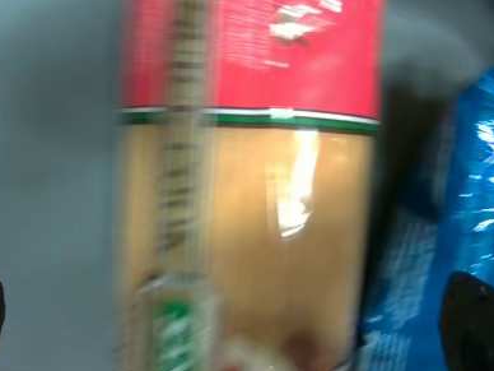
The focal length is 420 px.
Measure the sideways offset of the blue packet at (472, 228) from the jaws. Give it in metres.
Best guess: 0.074 m to the right.
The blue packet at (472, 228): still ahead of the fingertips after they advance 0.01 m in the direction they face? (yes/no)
Yes.
